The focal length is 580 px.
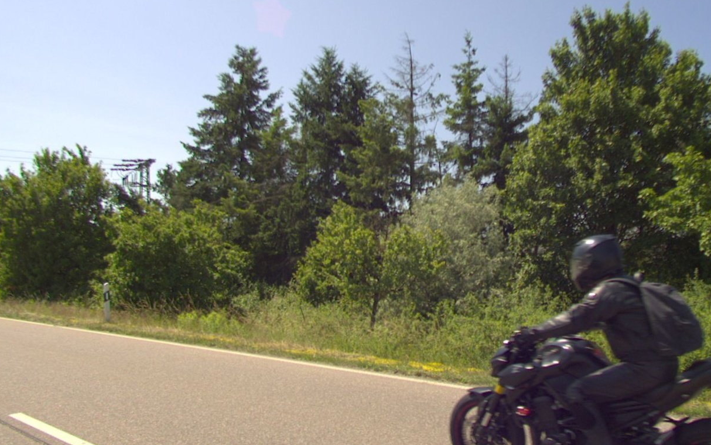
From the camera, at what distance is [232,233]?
2828 cm

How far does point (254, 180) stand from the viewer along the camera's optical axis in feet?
105

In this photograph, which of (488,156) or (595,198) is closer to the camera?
(595,198)

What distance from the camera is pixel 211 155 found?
34.6 metres

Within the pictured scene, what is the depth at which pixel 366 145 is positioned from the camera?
2689cm

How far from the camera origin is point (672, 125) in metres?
13.5

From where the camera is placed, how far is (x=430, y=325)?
13.3 m

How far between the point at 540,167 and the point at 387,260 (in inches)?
188

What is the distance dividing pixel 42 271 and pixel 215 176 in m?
11.0

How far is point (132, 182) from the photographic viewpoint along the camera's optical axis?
42067 mm

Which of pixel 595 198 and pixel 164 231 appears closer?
pixel 595 198

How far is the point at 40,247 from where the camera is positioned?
2634 centimetres

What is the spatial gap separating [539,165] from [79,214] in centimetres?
2404

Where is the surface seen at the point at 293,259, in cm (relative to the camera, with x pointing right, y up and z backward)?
(-306, -180, -2923)

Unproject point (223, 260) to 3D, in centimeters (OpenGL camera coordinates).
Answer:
(-509, -142, -2287)

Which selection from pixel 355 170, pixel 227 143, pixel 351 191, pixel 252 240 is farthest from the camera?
pixel 227 143

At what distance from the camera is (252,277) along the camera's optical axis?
29.9m

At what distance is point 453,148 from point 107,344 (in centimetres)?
1655

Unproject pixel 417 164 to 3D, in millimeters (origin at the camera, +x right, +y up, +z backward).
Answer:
(2801, 2494, -26126)

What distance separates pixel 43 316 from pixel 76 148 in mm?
14727

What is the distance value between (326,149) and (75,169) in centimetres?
1289

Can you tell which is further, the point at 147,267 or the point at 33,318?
the point at 147,267

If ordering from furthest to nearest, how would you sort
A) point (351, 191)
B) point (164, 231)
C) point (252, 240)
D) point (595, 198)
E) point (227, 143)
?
point (227, 143), point (252, 240), point (351, 191), point (164, 231), point (595, 198)
